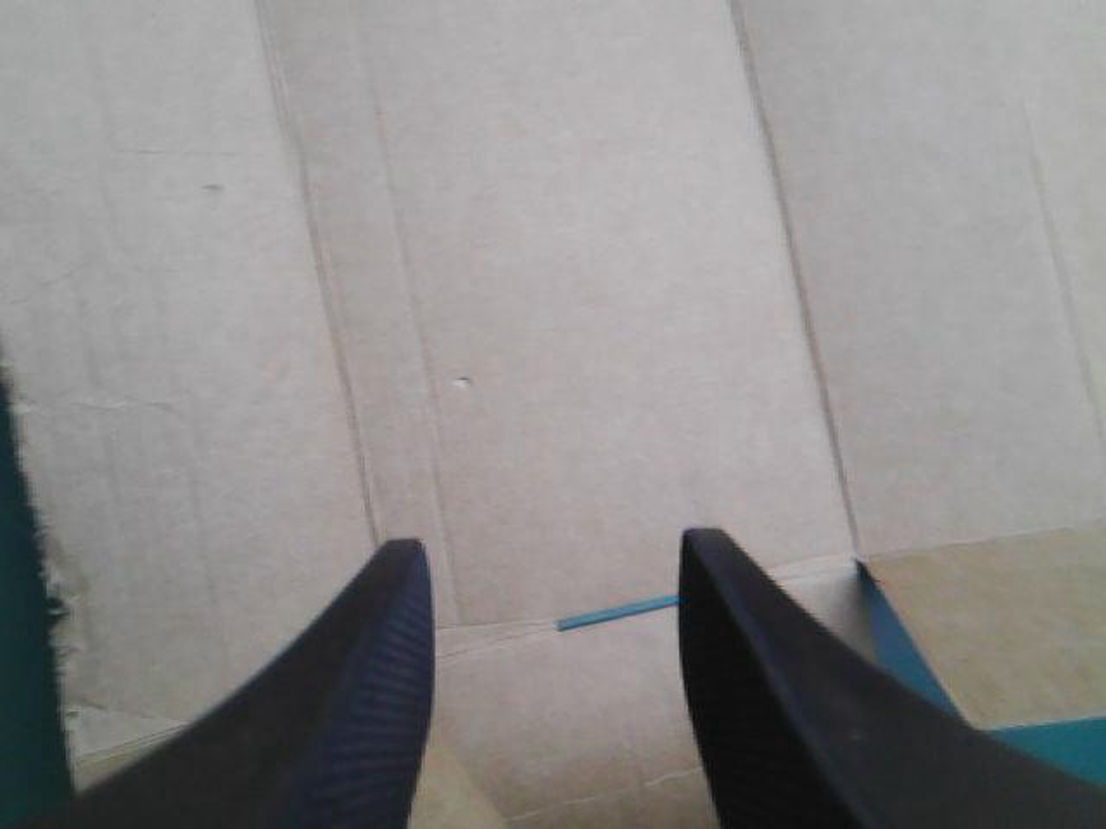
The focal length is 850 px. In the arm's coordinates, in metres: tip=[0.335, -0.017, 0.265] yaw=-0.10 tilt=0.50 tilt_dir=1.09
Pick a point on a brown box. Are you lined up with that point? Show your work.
Brown box: pixel (571, 261)
Where the gripper would land: (447, 512)
Gap right in the image ≈ 0.049 m
Gap up in the image ≈ 0.092 m
Image right, in the arm's axes = (cos(yaw), sin(yaw)) = (cos(-0.10), sin(-0.10)) = (0.995, -0.100)
Image up, in the arm's axes = (-sin(yaw), cos(yaw)) = (0.100, 0.995)
Move = gap right × image right + gap up × image up = 0.049 × (0.995, -0.100) + 0.092 × (0.100, 0.995) = (0.058, 0.087) m
New position = tip + move = (0.335, -0.017) + (0.058, 0.087) = (0.393, 0.070) m
Distance to move = √(0.058² + 0.087²) = 0.105 m
Lined up (within 0.02 m)? 0.105 ≥ 0.02, so no
